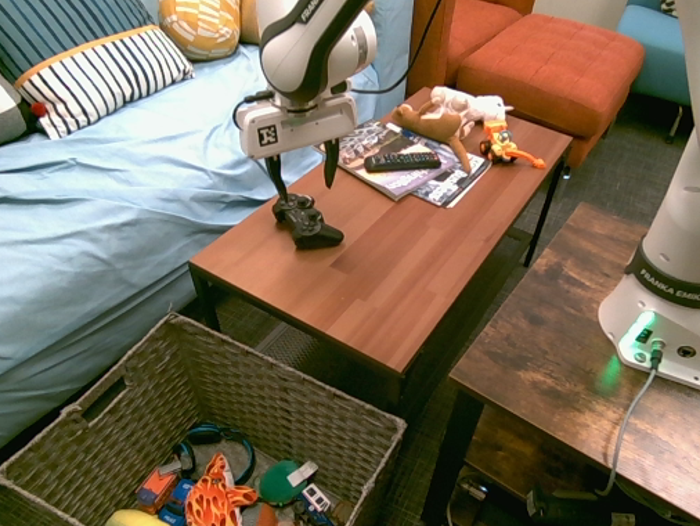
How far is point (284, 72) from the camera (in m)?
0.677
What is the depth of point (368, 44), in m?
0.747
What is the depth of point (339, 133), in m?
0.922
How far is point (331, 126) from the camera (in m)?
0.905
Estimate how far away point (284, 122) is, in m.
0.857
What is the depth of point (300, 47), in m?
0.656
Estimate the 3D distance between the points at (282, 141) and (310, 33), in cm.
25.0
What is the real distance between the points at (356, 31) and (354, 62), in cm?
3.9
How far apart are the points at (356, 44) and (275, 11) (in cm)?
12.2
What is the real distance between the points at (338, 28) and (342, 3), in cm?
2.7
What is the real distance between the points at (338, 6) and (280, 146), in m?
0.299
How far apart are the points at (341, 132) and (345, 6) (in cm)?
31.7
